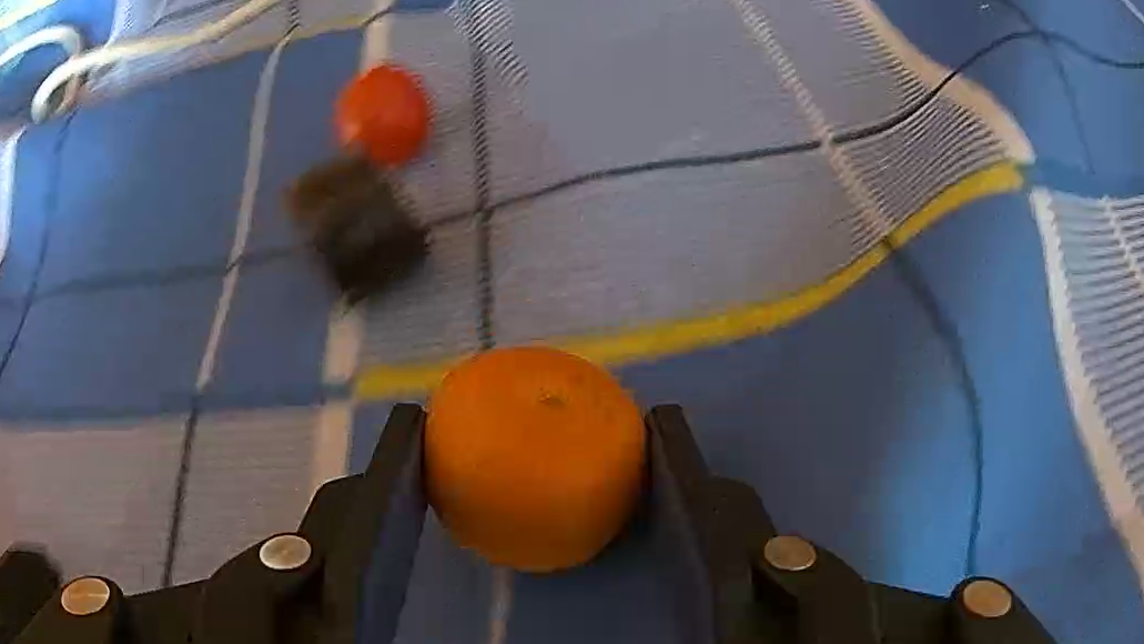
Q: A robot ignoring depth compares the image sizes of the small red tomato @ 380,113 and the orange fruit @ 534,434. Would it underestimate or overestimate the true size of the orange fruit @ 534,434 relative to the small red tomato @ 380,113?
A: overestimate
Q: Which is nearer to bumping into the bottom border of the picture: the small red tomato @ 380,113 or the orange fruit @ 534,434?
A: the orange fruit
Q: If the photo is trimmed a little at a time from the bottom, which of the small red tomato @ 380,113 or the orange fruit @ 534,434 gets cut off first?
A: the orange fruit
